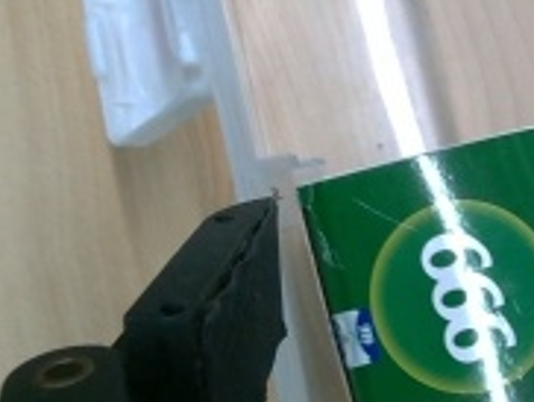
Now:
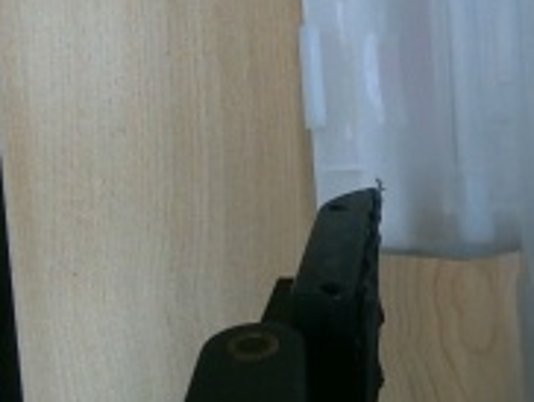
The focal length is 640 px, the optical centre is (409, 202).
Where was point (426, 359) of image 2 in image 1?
hidden
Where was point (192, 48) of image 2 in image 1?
[25, 76]
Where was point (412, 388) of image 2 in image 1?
hidden
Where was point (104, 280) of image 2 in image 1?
out of view
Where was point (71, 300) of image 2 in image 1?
out of view
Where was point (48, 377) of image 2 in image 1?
out of view
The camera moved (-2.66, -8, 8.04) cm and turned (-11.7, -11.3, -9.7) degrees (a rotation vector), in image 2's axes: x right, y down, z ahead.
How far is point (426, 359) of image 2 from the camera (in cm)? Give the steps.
Match in image 1: hidden, so can't triangulate
Depth: about 17.5 cm
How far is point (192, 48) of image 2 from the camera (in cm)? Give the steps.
Match in image 1: (25, 76)
Lens distortion: small
With the camera's turn undone = (25, 76) rotated by (11.7, 11.3, 9.7) degrees = (196, -102)
Shift in y = -102 - 48 = -150 px
Pixels from centre = -102 - 202 = -304 px
Depth = (focal length * move down - pixels from centre * move ahead) / shift = (640 * (-8) - (-304) * 8.04) / (-150) = (-5120 - (-2444.16)) / (-150) = -2675.84 / (-150) = 17.8 cm
